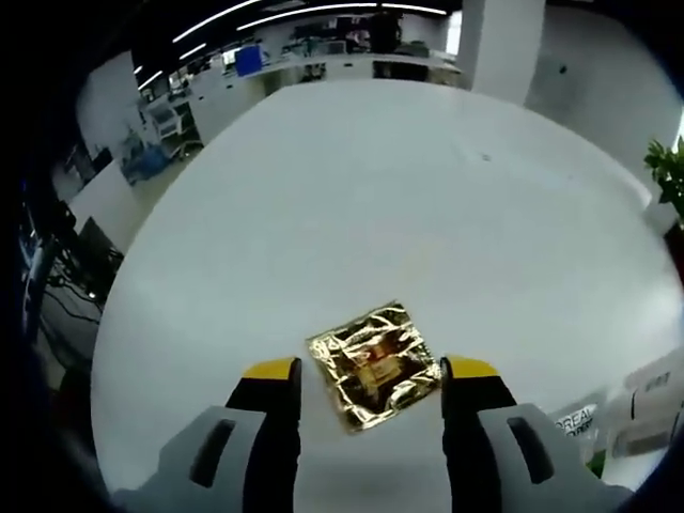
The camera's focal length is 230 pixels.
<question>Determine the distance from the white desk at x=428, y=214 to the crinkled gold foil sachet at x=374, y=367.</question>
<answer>13.3 centimetres</answer>
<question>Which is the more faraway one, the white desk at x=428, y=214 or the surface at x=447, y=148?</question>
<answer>the surface at x=447, y=148</answer>
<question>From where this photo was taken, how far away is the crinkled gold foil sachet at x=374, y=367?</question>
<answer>12.1 centimetres</answer>
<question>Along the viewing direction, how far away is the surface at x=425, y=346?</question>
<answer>12.7 centimetres</answer>
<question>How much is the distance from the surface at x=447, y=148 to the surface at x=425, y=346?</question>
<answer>26.0 centimetres</answer>
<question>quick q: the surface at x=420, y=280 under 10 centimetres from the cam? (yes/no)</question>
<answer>no</answer>
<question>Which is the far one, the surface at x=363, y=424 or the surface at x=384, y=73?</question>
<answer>the surface at x=384, y=73</answer>
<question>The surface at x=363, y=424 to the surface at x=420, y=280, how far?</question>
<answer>10.0 centimetres</answer>
